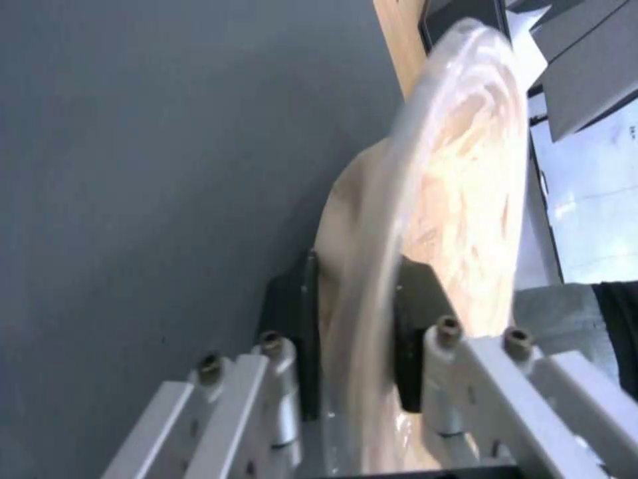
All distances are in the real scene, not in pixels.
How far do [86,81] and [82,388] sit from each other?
68 millimetres

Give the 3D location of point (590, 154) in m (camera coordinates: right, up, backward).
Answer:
(1.858, 0.477, -2.187)

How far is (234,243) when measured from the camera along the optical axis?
13.3 centimetres

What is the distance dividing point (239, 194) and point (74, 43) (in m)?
0.066

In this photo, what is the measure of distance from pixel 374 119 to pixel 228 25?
145mm

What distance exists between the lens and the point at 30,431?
0.077 meters

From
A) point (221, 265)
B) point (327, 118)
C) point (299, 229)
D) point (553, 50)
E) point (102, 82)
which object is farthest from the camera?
point (553, 50)

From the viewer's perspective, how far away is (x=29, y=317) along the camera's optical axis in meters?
0.080

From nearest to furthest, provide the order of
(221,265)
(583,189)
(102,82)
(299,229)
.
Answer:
(102,82)
(221,265)
(299,229)
(583,189)

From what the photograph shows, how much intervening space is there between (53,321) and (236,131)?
0.283ft

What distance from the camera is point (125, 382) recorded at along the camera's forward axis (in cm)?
9.5

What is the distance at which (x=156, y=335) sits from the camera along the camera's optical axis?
10.4 centimetres

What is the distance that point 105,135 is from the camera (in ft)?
0.329

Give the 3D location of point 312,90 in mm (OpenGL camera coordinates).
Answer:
(-4, 71, -197)

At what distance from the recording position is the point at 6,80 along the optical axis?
83mm

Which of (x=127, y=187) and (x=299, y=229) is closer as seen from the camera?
(x=127, y=187)

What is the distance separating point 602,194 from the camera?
2.237 meters

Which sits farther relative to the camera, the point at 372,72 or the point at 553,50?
the point at 553,50

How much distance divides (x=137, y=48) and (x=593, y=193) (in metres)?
2.946

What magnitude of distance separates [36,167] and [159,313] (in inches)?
1.76

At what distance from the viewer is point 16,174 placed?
0.082 meters

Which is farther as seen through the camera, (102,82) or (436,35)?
(436,35)

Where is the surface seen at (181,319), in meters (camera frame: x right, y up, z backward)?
(-0.047, -0.019, -0.111)
